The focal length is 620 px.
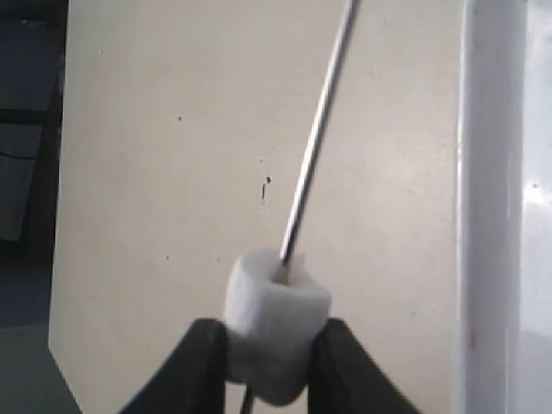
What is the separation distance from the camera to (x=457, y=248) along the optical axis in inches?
8.29

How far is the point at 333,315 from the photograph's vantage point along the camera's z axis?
0.29 metres

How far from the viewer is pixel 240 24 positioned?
14.88 inches

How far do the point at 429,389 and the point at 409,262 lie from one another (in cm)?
4.8

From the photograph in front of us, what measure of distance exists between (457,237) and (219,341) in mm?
128

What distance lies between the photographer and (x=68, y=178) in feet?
2.63

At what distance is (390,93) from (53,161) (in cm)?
158.9

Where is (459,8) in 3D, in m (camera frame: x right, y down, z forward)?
(0.066, -0.071, 0.223)

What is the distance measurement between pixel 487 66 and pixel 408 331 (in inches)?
4.10

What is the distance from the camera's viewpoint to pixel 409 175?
0.801ft

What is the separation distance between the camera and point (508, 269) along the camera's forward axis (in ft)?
0.65

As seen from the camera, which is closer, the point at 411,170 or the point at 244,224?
the point at 411,170

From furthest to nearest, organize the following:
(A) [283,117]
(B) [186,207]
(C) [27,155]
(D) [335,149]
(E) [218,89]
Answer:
(C) [27,155] > (B) [186,207] > (E) [218,89] > (A) [283,117] > (D) [335,149]

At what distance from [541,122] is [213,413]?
0.14m

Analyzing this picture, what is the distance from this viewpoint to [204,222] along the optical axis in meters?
0.42

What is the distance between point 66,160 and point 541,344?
72.5 centimetres

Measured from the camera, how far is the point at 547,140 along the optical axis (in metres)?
0.19

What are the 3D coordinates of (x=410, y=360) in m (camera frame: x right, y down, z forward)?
(0.052, 0.059, 0.242)

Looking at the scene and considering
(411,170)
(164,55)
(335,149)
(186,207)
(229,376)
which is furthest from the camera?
(164,55)

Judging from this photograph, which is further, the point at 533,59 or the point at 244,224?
the point at 244,224

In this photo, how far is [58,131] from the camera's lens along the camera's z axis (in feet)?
5.38

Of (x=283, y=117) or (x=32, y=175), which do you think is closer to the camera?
(x=283, y=117)

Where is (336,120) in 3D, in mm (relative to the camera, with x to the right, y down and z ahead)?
(28, -40, 288)
